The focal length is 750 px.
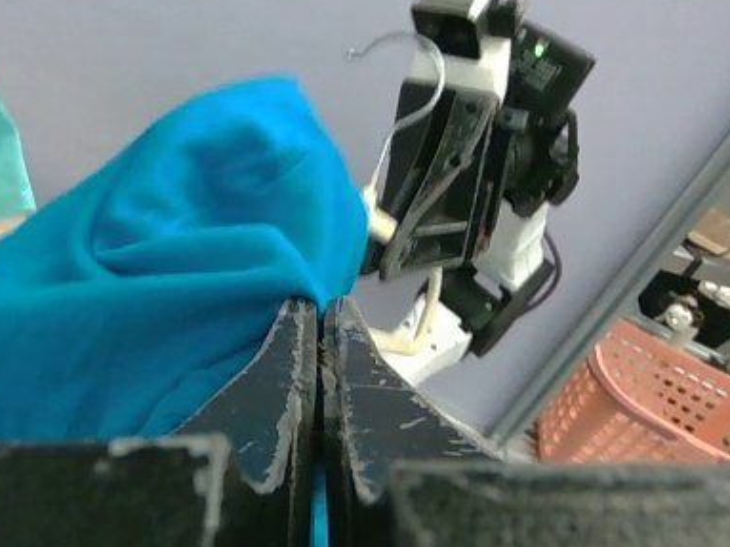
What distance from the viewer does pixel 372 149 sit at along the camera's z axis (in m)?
0.864

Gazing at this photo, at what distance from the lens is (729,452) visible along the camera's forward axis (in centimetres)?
108.6

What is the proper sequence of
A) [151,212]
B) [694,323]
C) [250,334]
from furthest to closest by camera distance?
[694,323]
[151,212]
[250,334]

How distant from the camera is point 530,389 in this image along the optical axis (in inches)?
38.16

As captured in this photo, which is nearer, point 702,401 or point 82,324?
point 82,324

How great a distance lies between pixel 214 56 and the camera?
0.848m

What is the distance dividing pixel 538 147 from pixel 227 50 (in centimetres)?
44.1

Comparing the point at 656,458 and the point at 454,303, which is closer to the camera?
the point at 454,303

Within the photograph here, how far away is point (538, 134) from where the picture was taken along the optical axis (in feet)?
1.791

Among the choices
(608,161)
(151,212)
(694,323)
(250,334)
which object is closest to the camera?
(250,334)

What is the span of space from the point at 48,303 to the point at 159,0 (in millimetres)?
756

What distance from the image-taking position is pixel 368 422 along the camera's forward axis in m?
0.087

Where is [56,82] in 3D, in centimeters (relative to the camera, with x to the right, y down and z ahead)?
(-38.8, -23.9, 89.8)

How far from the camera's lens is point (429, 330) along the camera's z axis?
740 mm

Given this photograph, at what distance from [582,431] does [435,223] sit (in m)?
0.624

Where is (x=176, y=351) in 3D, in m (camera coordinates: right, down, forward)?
(-0.042, 0.017, 0.163)

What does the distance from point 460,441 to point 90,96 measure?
0.920 m

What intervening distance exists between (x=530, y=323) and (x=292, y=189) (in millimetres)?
765

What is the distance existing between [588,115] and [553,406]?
16.49 inches

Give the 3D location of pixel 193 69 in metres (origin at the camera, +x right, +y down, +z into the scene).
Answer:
(-0.204, -0.242, 0.859)

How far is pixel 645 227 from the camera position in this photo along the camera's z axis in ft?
2.779

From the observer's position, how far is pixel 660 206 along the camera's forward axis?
83.2cm

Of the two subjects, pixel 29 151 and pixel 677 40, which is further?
pixel 29 151
